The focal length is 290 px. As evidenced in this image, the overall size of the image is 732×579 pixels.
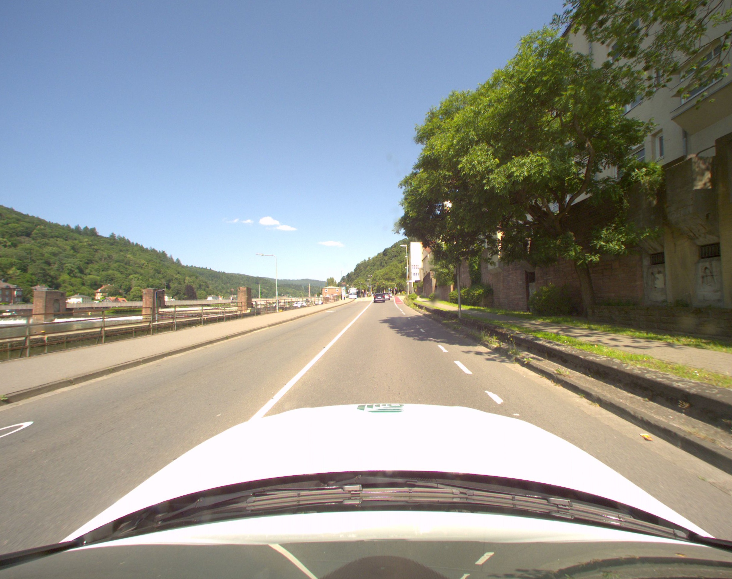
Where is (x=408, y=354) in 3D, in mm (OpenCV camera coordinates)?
(1067, 1587, 7129)

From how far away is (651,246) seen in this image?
886 centimetres

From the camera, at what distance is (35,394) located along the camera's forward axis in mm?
5256

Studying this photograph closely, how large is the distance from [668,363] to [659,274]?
250 inches

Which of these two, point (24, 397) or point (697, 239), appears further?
point (697, 239)

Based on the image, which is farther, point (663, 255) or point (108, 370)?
point (663, 255)

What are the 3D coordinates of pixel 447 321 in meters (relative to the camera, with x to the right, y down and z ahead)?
(3.80, 1.49, 13.29)

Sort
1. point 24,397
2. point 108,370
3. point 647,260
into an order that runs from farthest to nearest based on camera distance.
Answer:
point 647,260 > point 108,370 > point 24,397

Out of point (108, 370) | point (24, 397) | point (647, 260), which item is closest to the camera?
point (24, 397)

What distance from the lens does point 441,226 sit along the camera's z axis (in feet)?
34.9

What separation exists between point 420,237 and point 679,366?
1070 centimetres

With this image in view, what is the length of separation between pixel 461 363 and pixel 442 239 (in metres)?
8.45

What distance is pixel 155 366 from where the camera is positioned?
755cm

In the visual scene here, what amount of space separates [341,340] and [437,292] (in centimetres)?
3175

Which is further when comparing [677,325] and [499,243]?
[499,243]

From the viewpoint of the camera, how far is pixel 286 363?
21.9 ft

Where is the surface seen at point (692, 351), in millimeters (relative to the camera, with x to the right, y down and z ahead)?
(5865, 1092, 4965)

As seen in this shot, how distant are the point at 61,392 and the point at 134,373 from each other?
1.24 m

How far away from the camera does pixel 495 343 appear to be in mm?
7545

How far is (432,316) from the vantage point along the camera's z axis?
1686 centimetres

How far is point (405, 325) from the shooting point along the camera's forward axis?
43.9 feet

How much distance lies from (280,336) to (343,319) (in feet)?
22.4

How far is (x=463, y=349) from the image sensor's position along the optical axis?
752 cm
